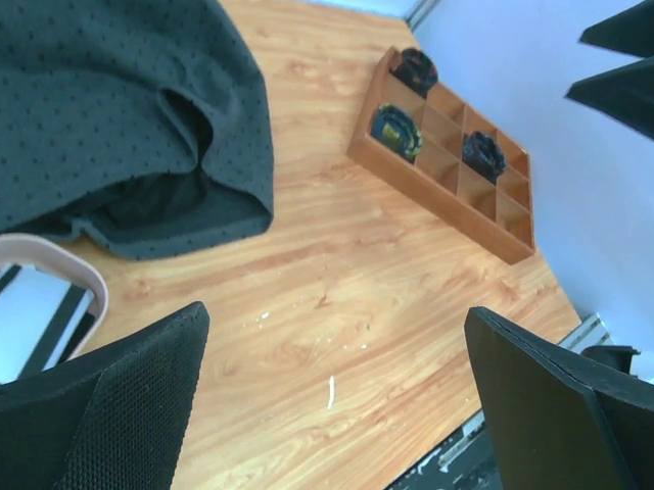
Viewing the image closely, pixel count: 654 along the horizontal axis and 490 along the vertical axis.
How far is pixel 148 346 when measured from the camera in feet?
0.334

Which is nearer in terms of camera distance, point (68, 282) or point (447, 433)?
point (68, 282)

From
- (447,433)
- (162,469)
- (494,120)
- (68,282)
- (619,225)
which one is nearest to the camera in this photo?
(162,469)

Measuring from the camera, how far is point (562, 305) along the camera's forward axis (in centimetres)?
77.1

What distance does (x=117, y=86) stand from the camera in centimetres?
45.9

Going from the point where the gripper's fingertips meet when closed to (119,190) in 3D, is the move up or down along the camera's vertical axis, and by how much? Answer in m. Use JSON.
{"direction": "up", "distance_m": 0.070}

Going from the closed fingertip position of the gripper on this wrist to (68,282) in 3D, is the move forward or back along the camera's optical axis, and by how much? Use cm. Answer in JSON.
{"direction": "forward", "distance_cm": 21.6}

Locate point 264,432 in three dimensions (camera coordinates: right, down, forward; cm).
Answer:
(-5.9, 17.6, 41.4)

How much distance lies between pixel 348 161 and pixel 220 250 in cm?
25.7

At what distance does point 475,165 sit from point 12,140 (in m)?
0.615

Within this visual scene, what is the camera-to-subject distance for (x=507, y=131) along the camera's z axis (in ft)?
2.904

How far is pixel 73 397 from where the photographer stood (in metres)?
0.074

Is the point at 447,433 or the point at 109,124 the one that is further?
the point at 447,433

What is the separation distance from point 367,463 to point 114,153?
0.397m

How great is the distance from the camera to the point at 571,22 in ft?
2.487

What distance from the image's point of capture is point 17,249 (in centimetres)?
34.7

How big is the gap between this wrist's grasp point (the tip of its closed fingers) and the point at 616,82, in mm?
307

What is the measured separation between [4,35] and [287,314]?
14.40 inches

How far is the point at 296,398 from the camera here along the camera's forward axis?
1.461ft

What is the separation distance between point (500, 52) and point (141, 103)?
2.315ft

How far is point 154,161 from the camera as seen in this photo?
437mm

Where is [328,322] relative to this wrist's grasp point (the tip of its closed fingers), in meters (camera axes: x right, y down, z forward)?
(-0.001, 0.068, 0.356)

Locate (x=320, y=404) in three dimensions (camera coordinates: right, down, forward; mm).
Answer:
(-7, 166, 455)

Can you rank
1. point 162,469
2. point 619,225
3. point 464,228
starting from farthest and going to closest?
1. point 619,225
2. point 464,228
3. point 162,469

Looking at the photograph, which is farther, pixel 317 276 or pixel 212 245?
pixel 317 276

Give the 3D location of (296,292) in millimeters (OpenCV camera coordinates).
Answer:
(-34, 54, 501)

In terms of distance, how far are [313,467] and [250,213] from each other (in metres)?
0.275
